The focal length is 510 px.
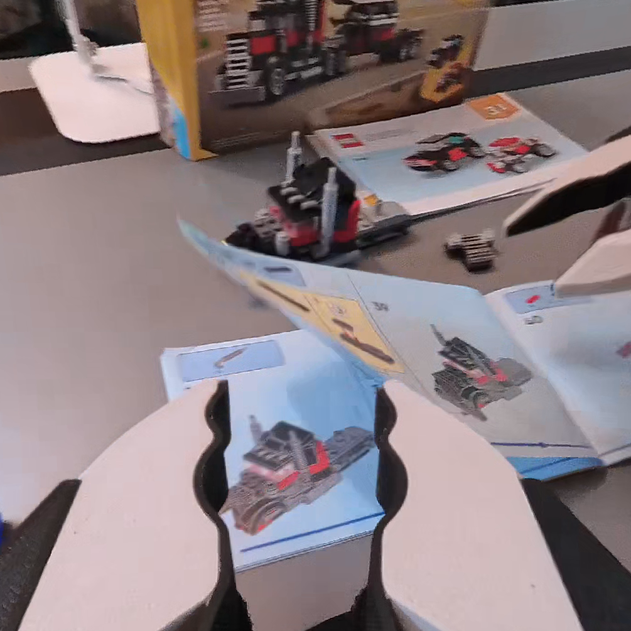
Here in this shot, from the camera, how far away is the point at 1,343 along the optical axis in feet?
0.89

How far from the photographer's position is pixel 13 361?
0.26 m

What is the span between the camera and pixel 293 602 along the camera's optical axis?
0.598ft

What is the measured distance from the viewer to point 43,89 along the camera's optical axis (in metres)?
0.48

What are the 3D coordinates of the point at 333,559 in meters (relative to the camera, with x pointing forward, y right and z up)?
(0.197, 0.008, -0.106)

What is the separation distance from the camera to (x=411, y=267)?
1.129 feet

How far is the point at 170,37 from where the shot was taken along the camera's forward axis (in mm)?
367

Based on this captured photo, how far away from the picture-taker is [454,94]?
50.9 centimetres

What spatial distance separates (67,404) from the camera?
24.5cm

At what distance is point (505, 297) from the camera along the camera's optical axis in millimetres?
326
